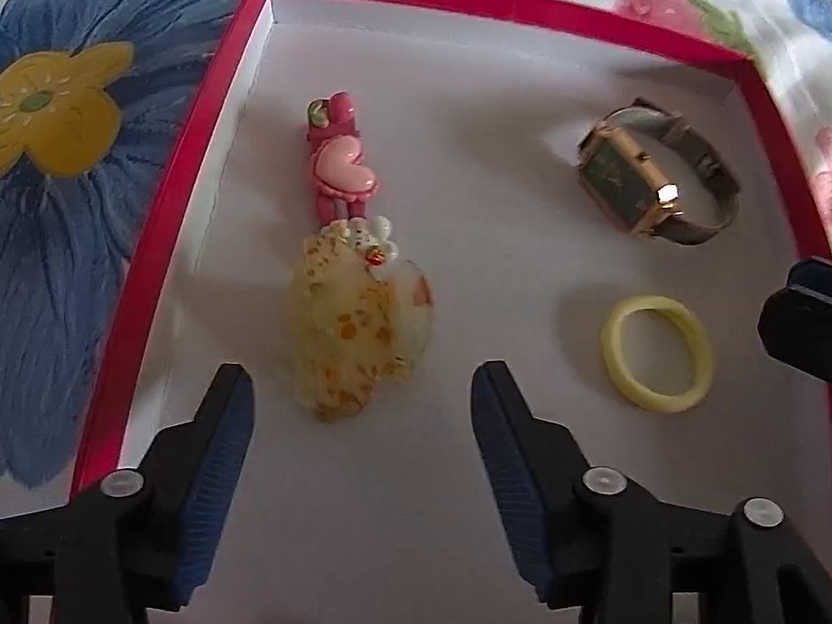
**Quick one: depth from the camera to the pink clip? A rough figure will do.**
16 cm.

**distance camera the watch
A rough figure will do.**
17 cm.

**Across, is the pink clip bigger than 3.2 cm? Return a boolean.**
False

